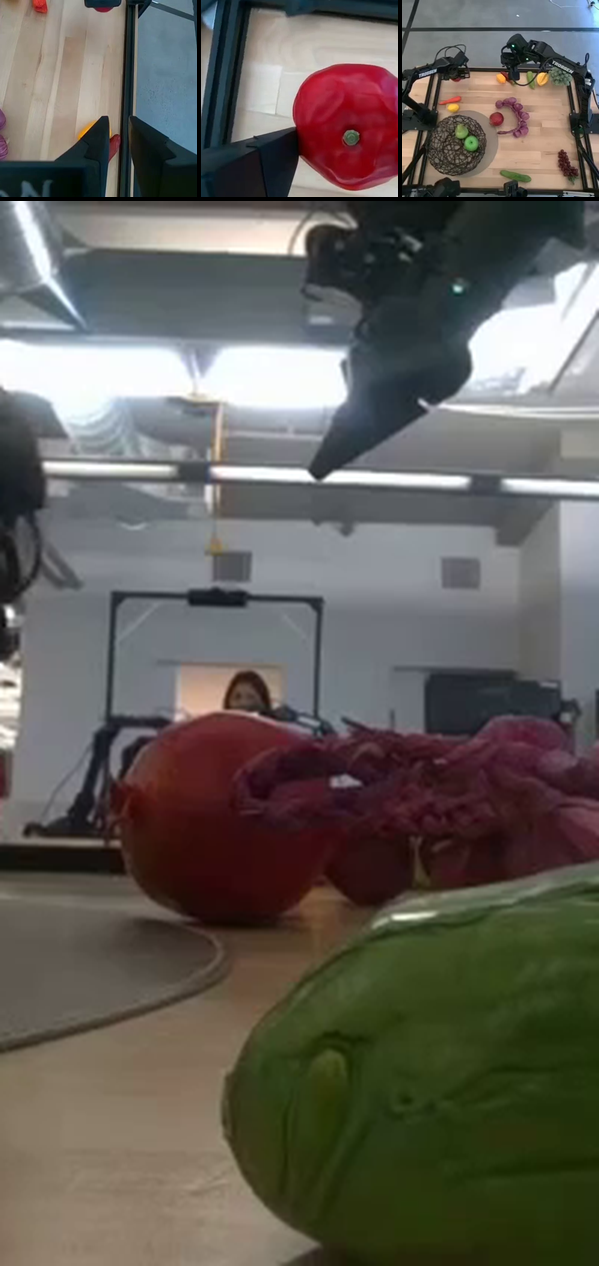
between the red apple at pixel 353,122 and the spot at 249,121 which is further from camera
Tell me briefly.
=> The spot at 249,121 is the more distant one.
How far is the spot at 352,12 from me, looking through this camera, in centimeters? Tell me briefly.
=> Around 17.8 centimeters.
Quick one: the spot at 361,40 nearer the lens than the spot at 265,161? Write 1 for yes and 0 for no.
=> 0
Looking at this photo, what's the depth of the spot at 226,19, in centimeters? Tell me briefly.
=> About 20.0 centimeters from the camera.
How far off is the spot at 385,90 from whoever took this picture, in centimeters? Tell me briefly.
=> 8.5 centimeters, roughly.
